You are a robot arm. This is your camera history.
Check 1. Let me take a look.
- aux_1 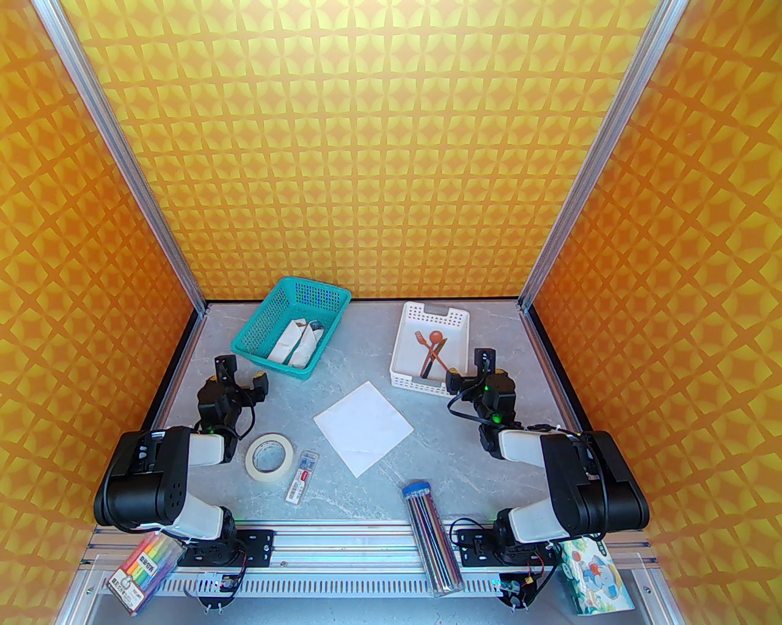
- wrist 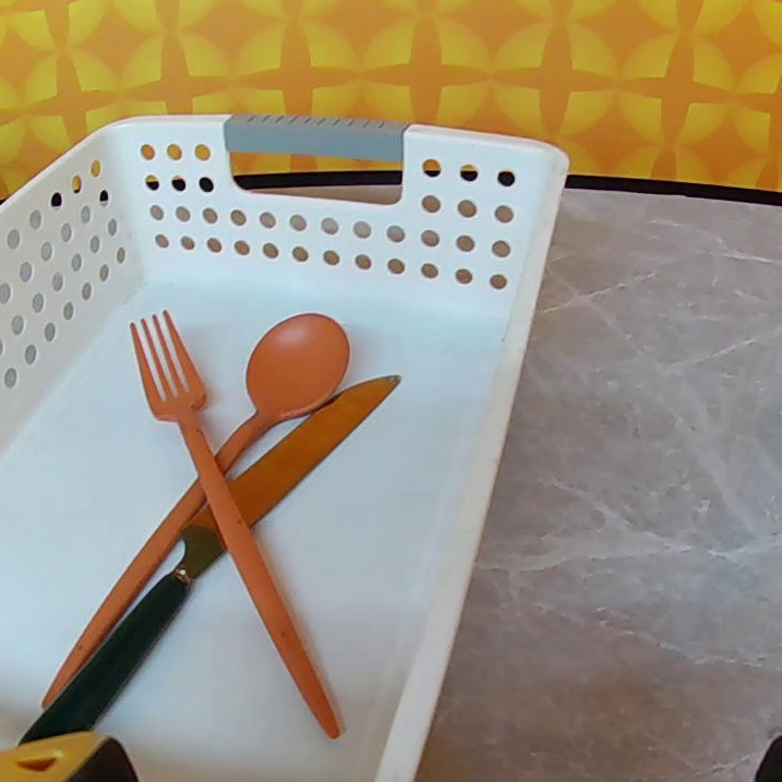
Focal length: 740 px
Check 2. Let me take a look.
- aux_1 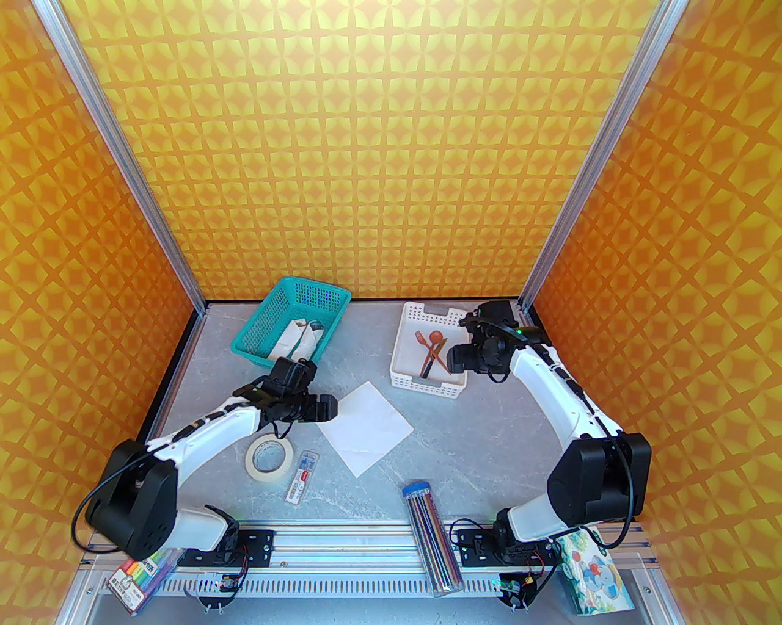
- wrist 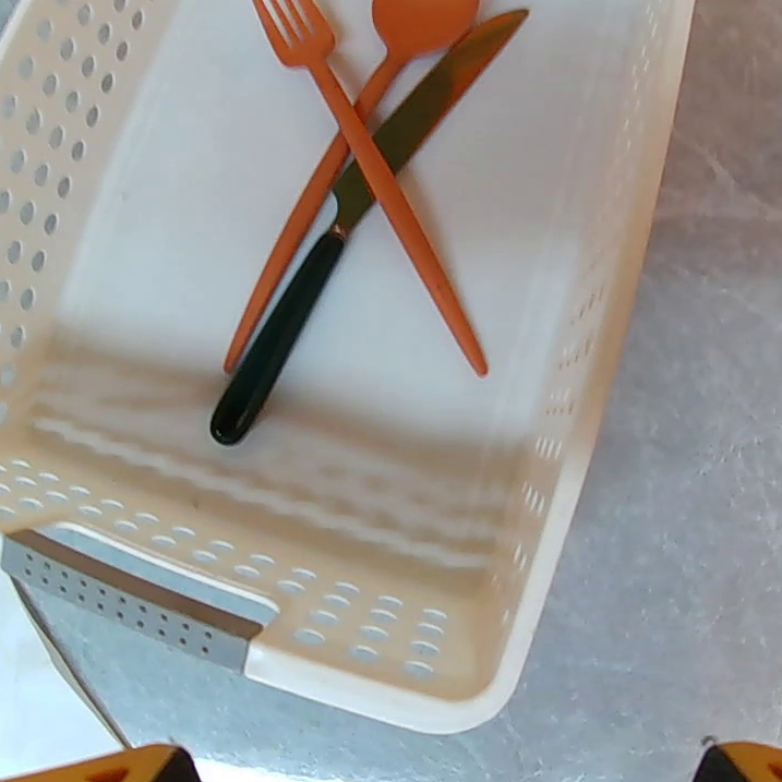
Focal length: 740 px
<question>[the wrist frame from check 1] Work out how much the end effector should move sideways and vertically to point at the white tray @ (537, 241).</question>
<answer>1.1 inches to the right and 1.2 inches up should do it.</answer>
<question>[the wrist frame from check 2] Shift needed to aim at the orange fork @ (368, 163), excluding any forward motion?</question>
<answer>1.0 inches to the left and 1.8 inches up, then it's aligned.</answer>
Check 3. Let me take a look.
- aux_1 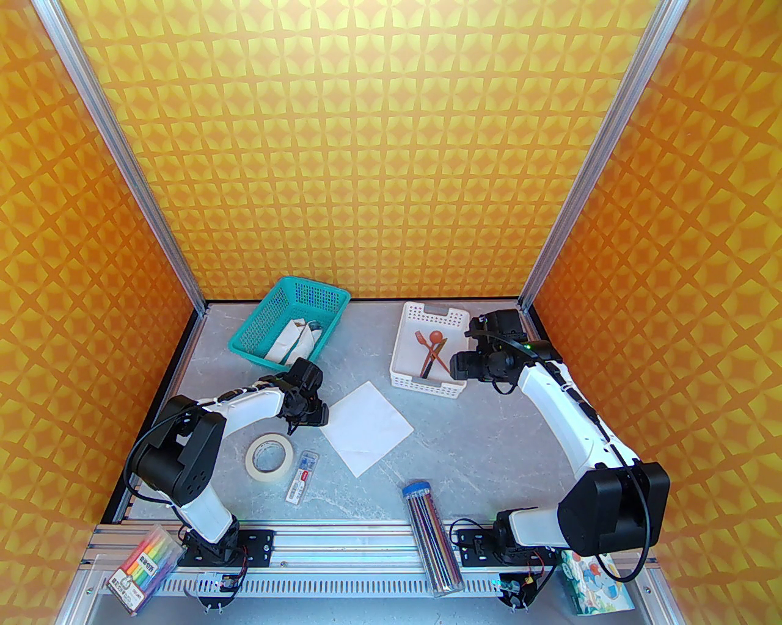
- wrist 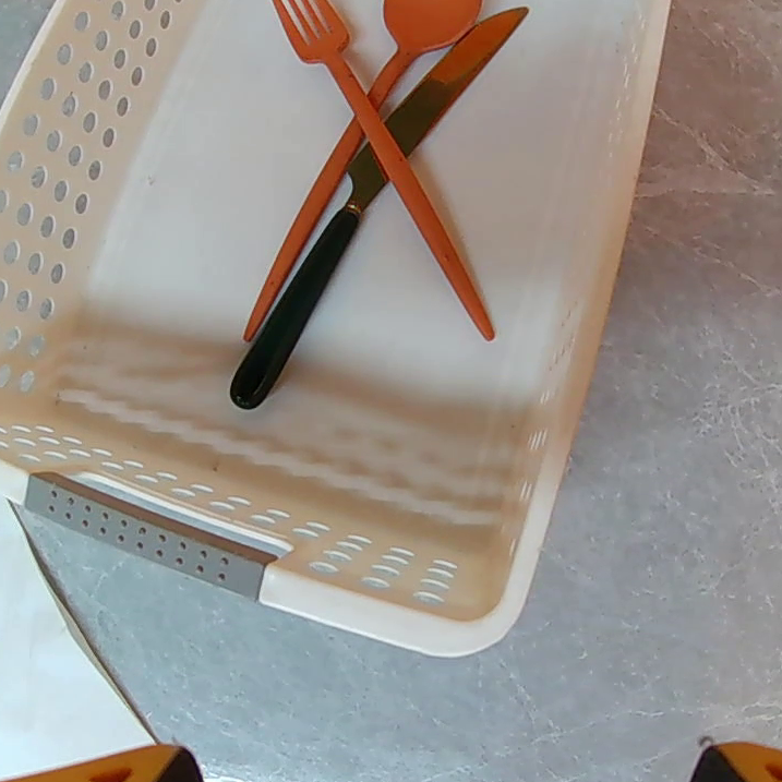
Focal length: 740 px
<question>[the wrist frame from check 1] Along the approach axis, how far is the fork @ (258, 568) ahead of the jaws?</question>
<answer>Roughly 4.4 inches ahead of the tips.</answer>
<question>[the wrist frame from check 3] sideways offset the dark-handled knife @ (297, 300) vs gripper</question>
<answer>Maybe 2.0 inches to the left.</answer>
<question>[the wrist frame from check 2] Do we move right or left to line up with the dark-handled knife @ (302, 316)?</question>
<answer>Left, as far as I can tell.</answer>
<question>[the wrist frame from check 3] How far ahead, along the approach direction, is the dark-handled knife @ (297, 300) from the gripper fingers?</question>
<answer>Roughly 7.7 inches.</answer>
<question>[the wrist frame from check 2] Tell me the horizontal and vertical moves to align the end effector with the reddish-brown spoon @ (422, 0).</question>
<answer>0.2 inches to the left and 4.2 inches up, roughly.</answer>
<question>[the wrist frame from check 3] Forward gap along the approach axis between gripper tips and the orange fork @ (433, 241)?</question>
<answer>7.9 inches more.</answer>
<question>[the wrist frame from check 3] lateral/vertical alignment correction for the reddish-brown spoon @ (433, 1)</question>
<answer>0.1 inches to the left and 4.3 inches up to line up with the reddish-brown spoon @ (433, 1).</answer>
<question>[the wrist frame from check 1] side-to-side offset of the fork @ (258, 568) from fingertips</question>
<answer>2.2 inches to the left or so.</answer>
